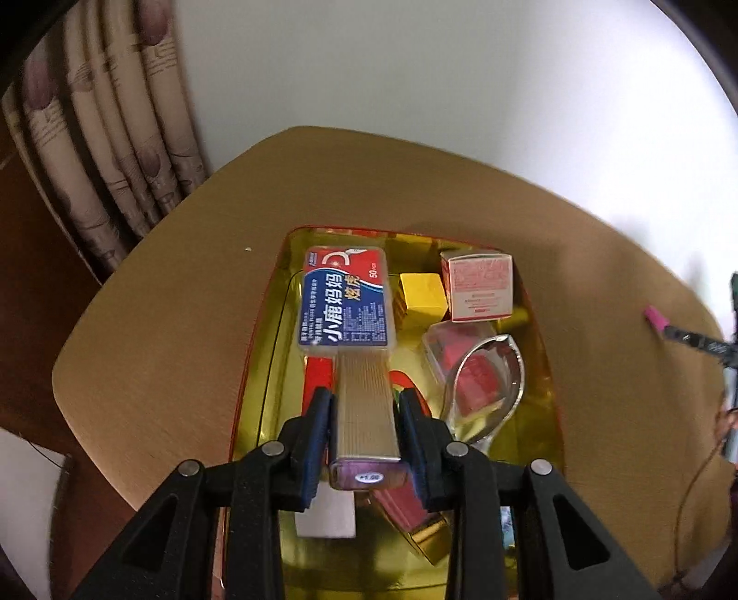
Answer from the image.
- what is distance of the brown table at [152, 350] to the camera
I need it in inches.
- 8.1 in
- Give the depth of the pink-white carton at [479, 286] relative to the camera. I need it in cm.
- 18.5 cm
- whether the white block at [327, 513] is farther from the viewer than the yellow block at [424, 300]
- Nope
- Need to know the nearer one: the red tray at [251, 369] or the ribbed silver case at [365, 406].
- The ribbed silver case
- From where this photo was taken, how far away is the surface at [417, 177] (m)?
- 0.358 m
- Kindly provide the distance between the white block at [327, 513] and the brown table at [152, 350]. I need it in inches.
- 8.2 in
